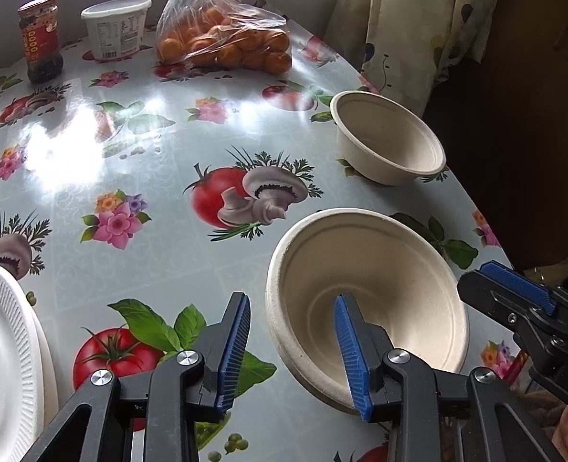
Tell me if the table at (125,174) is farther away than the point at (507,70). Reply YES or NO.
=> NO
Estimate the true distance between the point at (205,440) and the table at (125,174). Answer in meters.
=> 0.218 meters
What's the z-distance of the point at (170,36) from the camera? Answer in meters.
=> 0.328 meters
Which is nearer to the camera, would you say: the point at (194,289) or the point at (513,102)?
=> the point at (194,289)
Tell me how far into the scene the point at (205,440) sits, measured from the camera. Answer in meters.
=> 0.135 meters
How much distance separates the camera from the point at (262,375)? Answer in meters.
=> 0.167 meters
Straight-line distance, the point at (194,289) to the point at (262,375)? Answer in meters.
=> 0.072 meters
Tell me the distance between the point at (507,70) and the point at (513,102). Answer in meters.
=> 0.103 meters
